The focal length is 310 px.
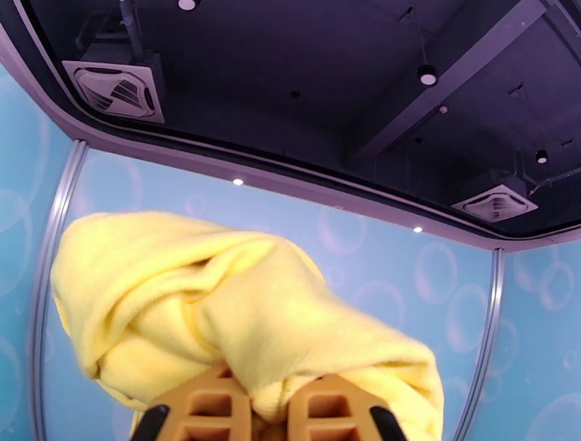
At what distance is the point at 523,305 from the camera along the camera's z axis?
0.645 metres

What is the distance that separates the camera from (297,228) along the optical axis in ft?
2.261

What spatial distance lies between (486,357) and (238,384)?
1006 millimetres

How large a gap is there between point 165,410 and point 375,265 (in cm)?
70.6

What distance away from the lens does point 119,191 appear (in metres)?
0.626

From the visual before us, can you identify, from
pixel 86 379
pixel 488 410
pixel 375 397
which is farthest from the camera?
pixel 488 410

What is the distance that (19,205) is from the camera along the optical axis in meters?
0.434

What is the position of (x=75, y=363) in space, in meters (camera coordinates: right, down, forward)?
(-0.455, 0.322, 0.529)

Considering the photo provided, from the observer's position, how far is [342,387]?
2.69 inches

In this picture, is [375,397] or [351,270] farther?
[351,270]

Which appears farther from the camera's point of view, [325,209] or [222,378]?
[325,209]

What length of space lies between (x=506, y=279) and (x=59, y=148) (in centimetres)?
131.2

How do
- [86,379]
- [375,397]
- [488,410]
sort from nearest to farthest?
1. [375,397]
2. [86,379]
3. [488,410]

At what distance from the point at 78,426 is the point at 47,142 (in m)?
0.673

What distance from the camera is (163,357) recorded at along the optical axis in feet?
0.271

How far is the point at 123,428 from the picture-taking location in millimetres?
519

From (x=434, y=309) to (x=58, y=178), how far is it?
1.006 m

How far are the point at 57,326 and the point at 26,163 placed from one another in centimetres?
37.1

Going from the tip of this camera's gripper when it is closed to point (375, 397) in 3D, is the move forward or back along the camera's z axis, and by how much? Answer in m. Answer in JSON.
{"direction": "back", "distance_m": 0.027}

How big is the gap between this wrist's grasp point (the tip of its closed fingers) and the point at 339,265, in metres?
0.620

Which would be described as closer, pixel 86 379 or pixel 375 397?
pixel 375 397

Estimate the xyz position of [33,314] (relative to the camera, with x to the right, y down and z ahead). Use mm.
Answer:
(-543, 206, 496)

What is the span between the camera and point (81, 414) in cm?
50.3

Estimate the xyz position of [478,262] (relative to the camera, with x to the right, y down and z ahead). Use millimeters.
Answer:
(646, 122, 781)

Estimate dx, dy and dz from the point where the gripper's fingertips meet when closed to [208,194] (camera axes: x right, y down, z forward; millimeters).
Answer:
(-145, -113, 577)

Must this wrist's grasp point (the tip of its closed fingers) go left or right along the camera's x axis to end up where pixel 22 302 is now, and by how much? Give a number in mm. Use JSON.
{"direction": "left", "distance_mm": 544}

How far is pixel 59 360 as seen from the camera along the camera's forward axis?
1.714ft
